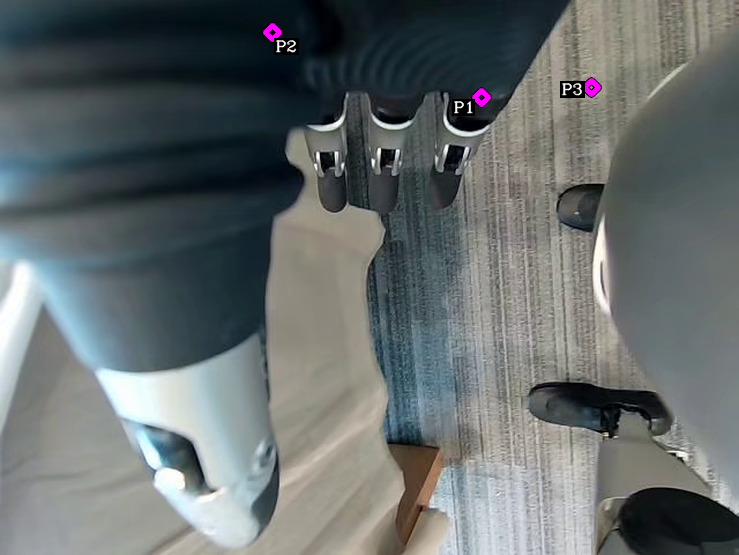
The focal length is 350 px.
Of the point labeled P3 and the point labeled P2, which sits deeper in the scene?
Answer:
the point labeled P3
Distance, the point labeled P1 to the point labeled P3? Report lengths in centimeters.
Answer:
~57.2 centimeters
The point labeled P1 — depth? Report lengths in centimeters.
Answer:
~8.6 centimeters
